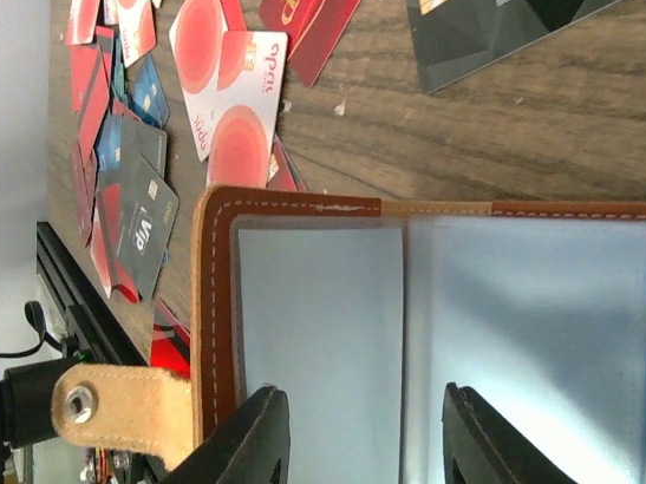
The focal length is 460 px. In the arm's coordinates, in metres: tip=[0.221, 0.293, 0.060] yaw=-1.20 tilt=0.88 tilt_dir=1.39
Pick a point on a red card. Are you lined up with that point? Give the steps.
Red card: pixel (311, 0)
Spot straight below the gripper: (438, 387)
Gap right in the picture ≈ -0.072 m
Gap up in the picture ≈ 0.127 m
Picture right, in the arm's axes = (cos(yaw), sin(yaw)) = (cos(-1.20), sin(-1.20)) = (0.362, -0.932)
Picture up, in the arm's axes = (-sin(yaw), cos(yaw)) = (0.932, 0.362)
Move = gap right * picture right + gap up * picture up = -0.072 * (0.362, -0.932) + 0.127 * (0.932, 0.362) = (0.092, 0.113) m
New position = tip + move = (0.221, 0.293) + (0.092, 0.113) = (0.313, 0.406) m
Length of the move = sqrt(0.092^2 + 0.113^2) = 0.146 m
Lined up (within 0.02 m)? 0.146 >= 0.02, so no
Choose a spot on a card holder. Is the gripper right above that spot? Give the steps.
Card holder: pixel (585, 298)
Spot straight below the gripper: (438, 387)
Gap right in the picture ≈ 0.033 m
Gap up in the picture ≈ 0.025 m
Picture right, in the arm's axes = (cos(yaw), sin(yaw)) = (cos(-1.20), sin(-1.20)) = (0.362, -0.932)
Picture up, in the arm's axes = (-sin(yaw), cos(yaw)) = (0.932, 0.362)
Move = gap right * picture right + gap up * picture up = 0.033 * (0.362, -0.932) + 0.025 * (0.932, 0.362) = (0.035, -0.022) m
New position = tip + move = (0.221, 0.293) + (0.035, -0.022) = (0.256, 0.271) m
Length of the move = sqrt(0.035^2 + (-0.022)^2) = 0.041 m
Lined up (within 0.02 m)? 0.041 >= 0.02, so no
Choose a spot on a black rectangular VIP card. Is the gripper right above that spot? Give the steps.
Black rectangular VIP card: pixel (149, 200)
Spot straight below the gripper: (438, 387)
Gap right in the picture ≈ -0.234 m
Gap up in the picture ≈ 0.061 m
Picture right, in the arm's axes = (cos(yaw), sin(yaw)) = (cos(-1.20), sin(-1.20)) = (0.362, -0.932)
Picture up, in the arm's axes = (-sin(yaw), cos(yaw)) = (0.932, 0.362)
Move = gap right * picture right + gap up * picture up = -0.234 * (0.362, -0.932) + 0.061 * (0.932, 0.362) = (-0.028, 0.240) m
New position = tip + move = (0.221, 0.293) + (-0.028, 0.240) = (0.193, 0.533) m
Length of the move = sqrt((-0.028)^2 + 0.240^2) = 0.242 m
Lined up (within 0.02 m)? 0.242 >= 0.02, so no
